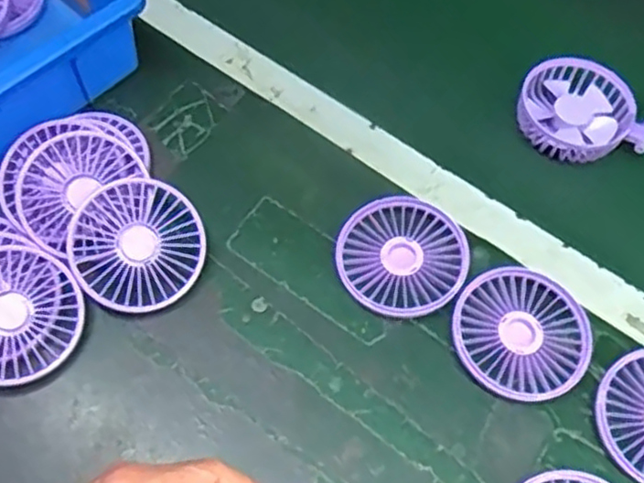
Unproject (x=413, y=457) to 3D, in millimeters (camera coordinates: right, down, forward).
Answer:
(56, 133, 430)

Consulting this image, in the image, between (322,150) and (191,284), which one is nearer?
(191,284)

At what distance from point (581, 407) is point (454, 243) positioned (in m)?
0.13

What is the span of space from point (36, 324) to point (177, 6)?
0.995 ft

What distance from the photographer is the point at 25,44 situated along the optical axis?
58.1 centimetres

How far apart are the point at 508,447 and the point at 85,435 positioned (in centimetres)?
26.1

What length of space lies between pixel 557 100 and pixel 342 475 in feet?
1.15

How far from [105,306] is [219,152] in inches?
5.88

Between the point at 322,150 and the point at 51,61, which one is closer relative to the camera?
the point at 51,61

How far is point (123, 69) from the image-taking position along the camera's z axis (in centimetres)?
54.2

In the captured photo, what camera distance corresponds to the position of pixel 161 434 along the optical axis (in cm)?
42.8

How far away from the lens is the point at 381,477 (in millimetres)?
424

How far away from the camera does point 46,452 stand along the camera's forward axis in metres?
0.42

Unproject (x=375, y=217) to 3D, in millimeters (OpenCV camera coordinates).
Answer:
(38, -17, 499)

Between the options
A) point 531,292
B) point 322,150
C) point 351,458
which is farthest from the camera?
point 322,150

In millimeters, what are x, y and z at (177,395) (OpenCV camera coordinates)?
(-91, 97, 439)

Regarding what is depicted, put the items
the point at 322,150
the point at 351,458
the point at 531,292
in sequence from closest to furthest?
the point at 351,458 → the point at 531,292 → the point at 322,150

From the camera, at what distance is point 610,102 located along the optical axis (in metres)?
0.58

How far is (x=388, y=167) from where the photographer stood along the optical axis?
1.770ft

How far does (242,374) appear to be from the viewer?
450 mm

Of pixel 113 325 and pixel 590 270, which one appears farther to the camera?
pixel 590 270

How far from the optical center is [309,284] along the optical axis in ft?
1.57

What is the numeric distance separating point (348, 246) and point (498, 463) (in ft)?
0.56
